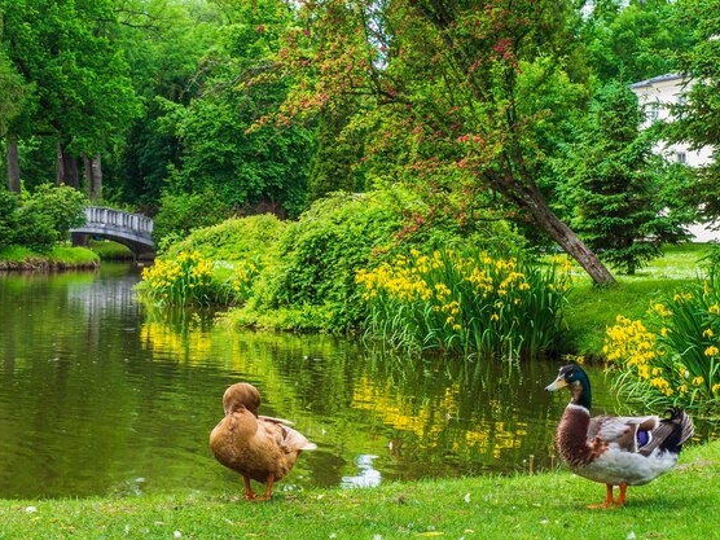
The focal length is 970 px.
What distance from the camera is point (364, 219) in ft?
71.2

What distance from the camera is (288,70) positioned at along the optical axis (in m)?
18.1

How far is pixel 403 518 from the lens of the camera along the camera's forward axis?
6433mm

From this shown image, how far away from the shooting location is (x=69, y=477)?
905 centimetres

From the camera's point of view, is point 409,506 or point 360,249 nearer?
point 409,506

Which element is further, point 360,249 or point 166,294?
point 166,294

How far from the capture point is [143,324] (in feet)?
72.9

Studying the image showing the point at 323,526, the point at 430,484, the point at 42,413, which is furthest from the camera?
the point at 42,413

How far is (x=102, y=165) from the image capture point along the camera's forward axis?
66502 millimetres

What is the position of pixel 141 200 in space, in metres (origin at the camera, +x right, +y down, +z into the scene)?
(-14.36, -4.60, 63.63)

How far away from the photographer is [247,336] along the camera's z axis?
20.6 m

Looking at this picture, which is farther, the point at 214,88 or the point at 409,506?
the point at 214,88

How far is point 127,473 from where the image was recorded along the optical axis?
9.26m

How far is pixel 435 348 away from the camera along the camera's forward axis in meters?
17.9

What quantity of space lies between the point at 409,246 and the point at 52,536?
1461cm

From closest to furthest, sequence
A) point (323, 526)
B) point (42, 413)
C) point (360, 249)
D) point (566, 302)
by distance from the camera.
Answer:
1. point (323, 526)
2. point (42, 413)
3. point (566, 302)
4. point (360, 249)

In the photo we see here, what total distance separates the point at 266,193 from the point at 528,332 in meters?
42.4

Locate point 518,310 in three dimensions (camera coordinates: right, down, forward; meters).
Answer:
(2.75, 0.70, 16.84)

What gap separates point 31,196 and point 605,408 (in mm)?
42184

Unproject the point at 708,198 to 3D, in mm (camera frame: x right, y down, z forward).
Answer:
(5437, -1110, 15161)

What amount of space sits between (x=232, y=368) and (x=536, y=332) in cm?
530

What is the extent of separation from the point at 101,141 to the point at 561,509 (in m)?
47.2

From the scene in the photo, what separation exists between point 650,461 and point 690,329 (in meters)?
6.14
